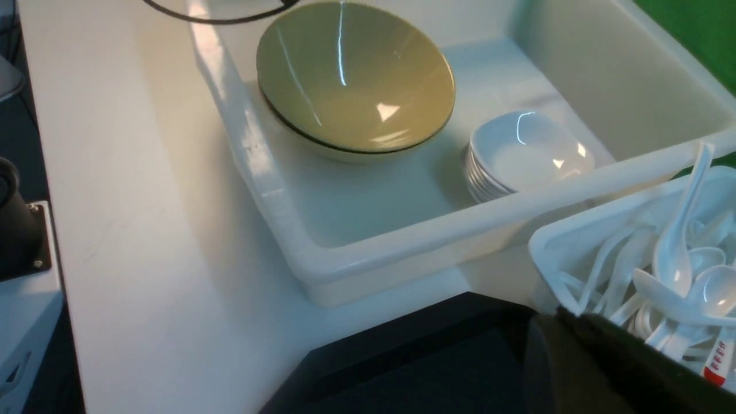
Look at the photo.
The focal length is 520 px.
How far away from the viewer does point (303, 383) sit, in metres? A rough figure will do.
0.45 metres
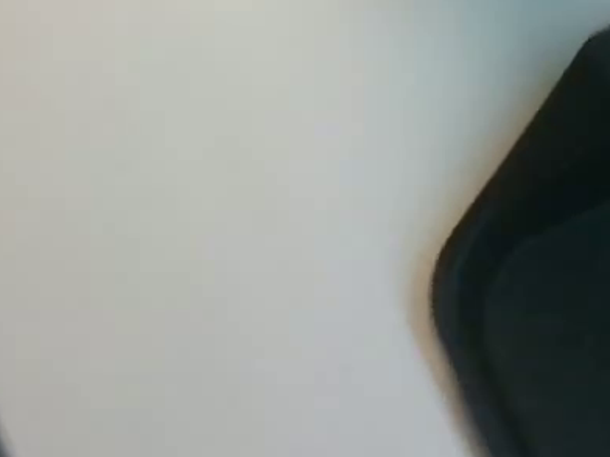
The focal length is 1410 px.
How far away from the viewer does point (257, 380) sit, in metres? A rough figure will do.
0.39 metres
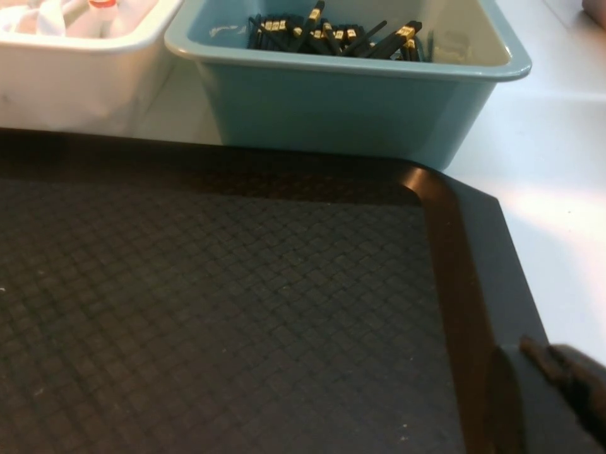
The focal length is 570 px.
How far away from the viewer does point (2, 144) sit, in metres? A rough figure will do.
0.41 metres
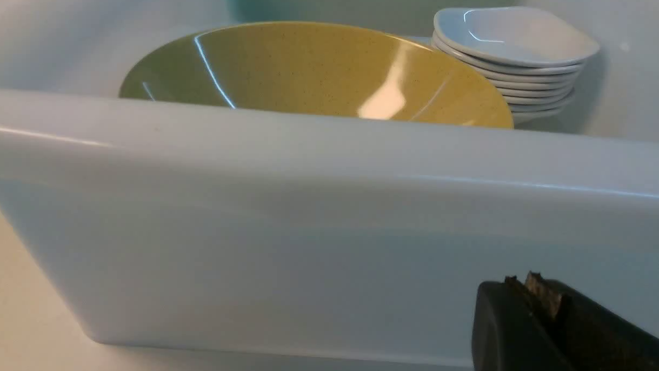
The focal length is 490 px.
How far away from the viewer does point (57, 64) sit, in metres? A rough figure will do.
0.23 metres
